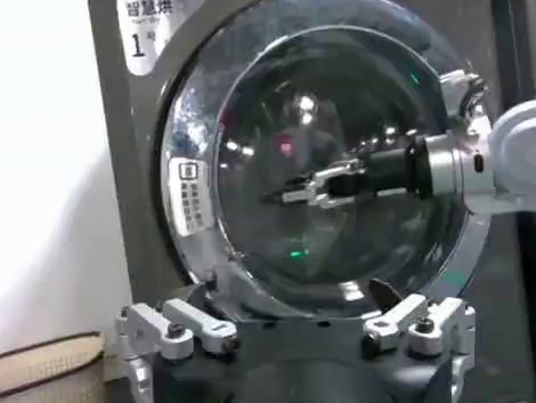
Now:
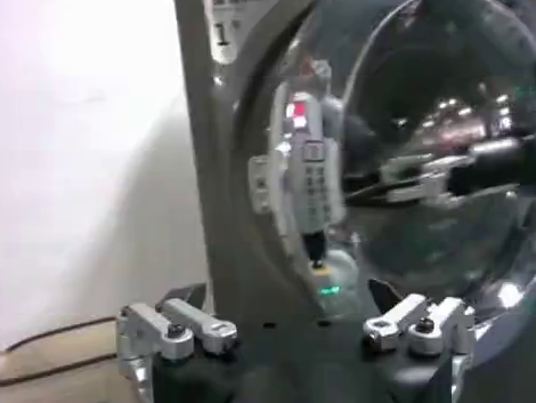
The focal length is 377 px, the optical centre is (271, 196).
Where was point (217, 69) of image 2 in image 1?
[133, 80]
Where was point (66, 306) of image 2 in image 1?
[3, 334]
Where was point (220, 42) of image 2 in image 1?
[135, 54]
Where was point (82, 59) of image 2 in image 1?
[22, 74]
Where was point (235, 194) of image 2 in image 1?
[155, 208]
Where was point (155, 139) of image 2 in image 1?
[101, 156]
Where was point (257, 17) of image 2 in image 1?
[172, 29]
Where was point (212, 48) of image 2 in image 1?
[127, 58]
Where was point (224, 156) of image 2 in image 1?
[142, 169]
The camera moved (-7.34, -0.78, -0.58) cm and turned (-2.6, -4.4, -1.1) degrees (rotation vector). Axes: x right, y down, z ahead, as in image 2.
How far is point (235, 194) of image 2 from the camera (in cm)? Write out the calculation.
Same point in image 1: (155, 208)
Lens distortion: small
Without the rotation = (155, 208) rotated by (2.6, 4.4, 1.1) degrees = (186, 189)
Parallax in x = 186 - 235 = -49 px
Pixels from centre = 186 - 271 = -85 px
Depth = (focal length * move right - pixels from centre * move ahead) / parallax = (377 * (-7.34) - (-85) * (-0.58)) / (-49) = (-2767.18 - 49.3) / (-49) = -2816.48 / (-49) = 57.5 cm
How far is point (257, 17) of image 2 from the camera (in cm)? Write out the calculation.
Same point in image 1: (172, 29)
Lens distortion: small
Without the rotation = (172, 29) rotated by (2.6, 4.4, 1.1) degrees = (204, 10)
Parallax in x = 204 - 257 = -53 px
Pixels from centre = 204 - 271 = -67 px
Depth = (focal length * move right - pixels from centre * move ahead) / parallax = (377 * (-7.34) - (-67) * (-0.58)) / (-53) = (-2767.18 - 38.86) / (-53) = -2806.04 / (-53) = 52.9 cm
